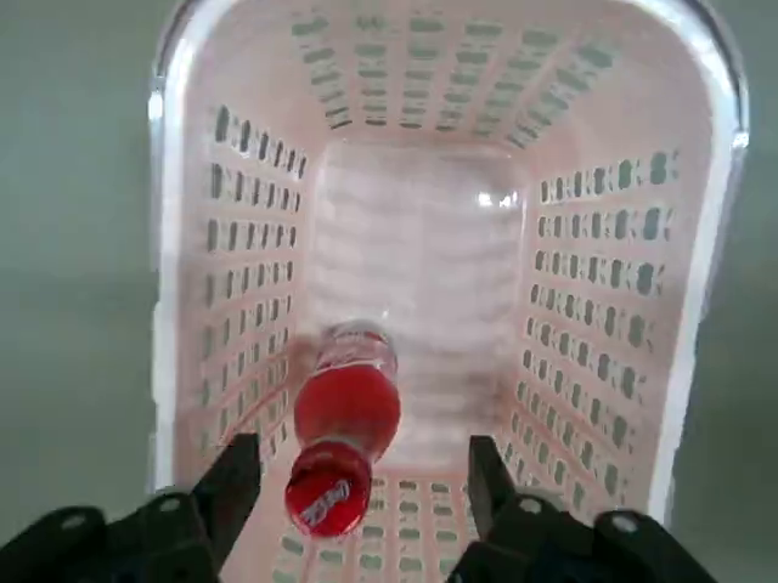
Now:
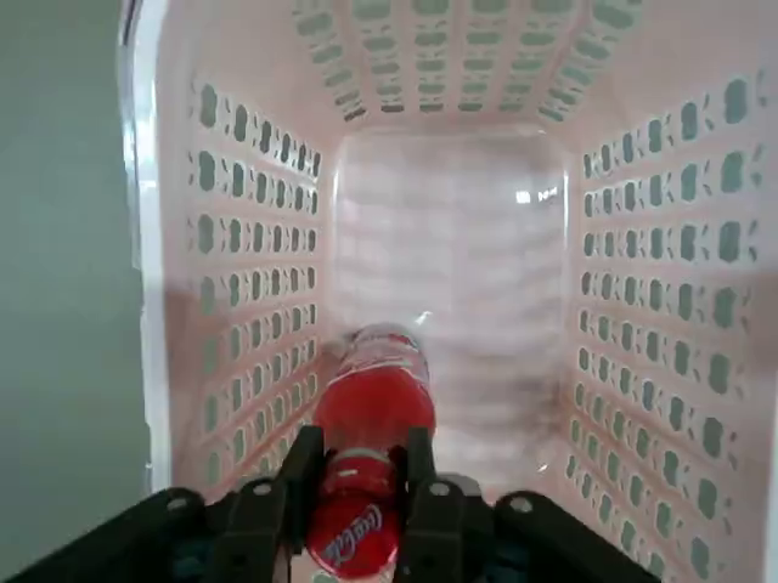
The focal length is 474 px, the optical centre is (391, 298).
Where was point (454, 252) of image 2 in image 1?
[421, 256]
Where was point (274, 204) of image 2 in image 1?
[265, 205]
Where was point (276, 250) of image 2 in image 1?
[263, 247]
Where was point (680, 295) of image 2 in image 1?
[606, 315]
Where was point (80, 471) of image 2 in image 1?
[48, 439]
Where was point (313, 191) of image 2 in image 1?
[297, 192]
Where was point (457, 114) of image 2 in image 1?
[433, 133]
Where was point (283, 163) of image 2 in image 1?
[275, 168]
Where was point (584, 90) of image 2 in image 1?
[545, 129]
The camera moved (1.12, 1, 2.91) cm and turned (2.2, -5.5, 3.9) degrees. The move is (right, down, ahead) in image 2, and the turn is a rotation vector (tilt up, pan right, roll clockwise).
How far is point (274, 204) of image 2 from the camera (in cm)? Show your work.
In image 1: (265, 205)
Lens distortion: small
With the camera's turn undone = (265, 205) rotated by (-2.2, 5.5, -3.9) degrees = (308, 233)
Parallax in x = 308 - 274 = 34 px
Pixels from centre = 308 - 391 = -83 px
Depth = (focal length × move right - pixels from centre × move ahead) / parallax = (474 × 1.12 - (-83) × 2.91) / 34 = (530.88 - (-241.53)) / 34 = 772.41 / 34 = 22.7 cm
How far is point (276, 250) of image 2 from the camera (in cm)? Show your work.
In image 1: (263, 247)
Lens distortion: small
With the camera's turn undone = (263, 247) rotated by (-2.2, 5.5, -3.9) degrees = (309, 273)
Parallax in x = 309 - 276 = 33 px
Pixels from centre = 309 - 391 = -82 px
Depth = (focal length × move right - pixels from centre × move ahead) / parallax = (474 × 1.12 - (-82) × 2.91) / 33 = (530.88 - (-238.62)) / 33 = 769.5 / 33 = 23.3 cm
